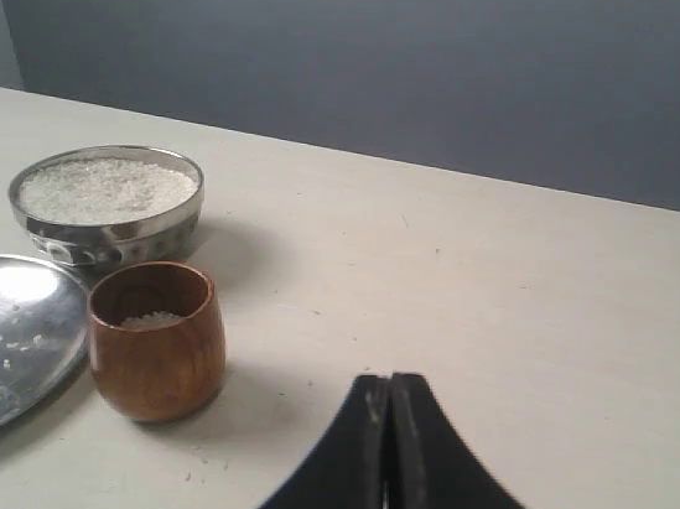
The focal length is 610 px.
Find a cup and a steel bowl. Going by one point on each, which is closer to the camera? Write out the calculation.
Cup: at (155, 372), depth ≈ 33.4 cm
Steel bowl: at (100, 248), depth ≈ 44.3 cm
Depths: 33.4 < 44.3
Closer: cup
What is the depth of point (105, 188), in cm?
51.0
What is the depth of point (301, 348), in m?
0.435
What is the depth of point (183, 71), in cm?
96.4
